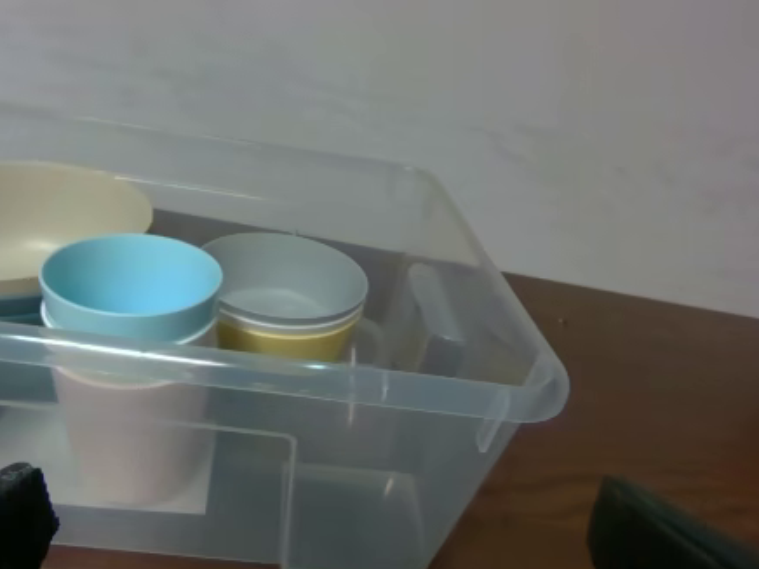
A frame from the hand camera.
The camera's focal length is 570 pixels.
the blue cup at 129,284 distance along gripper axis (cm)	18
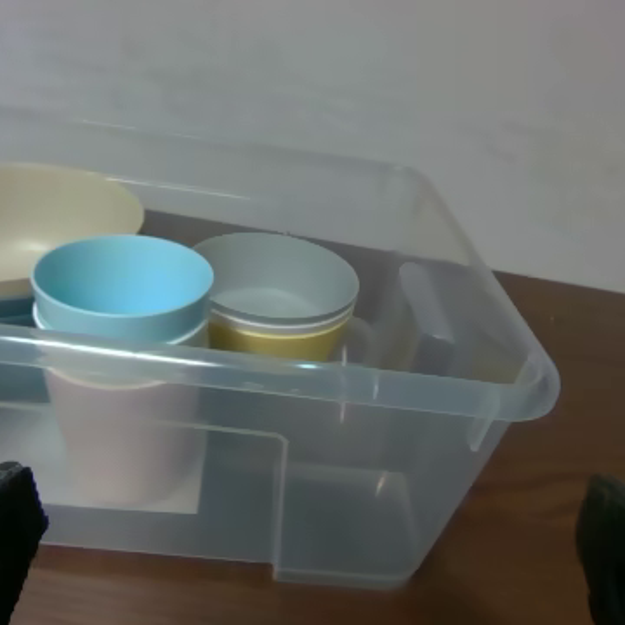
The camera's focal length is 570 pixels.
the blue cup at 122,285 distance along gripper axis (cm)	18
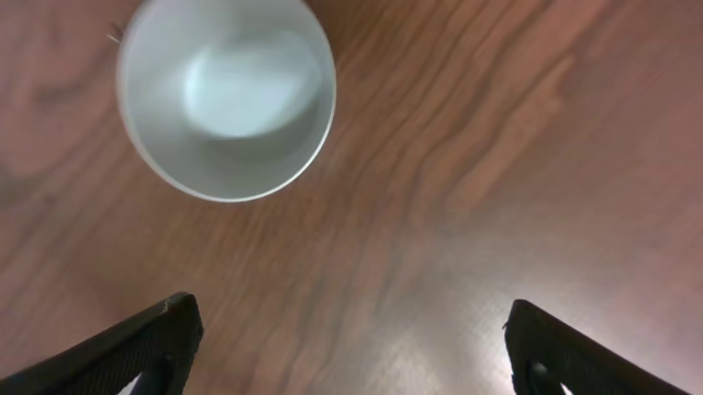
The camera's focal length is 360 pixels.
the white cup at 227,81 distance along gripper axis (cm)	17
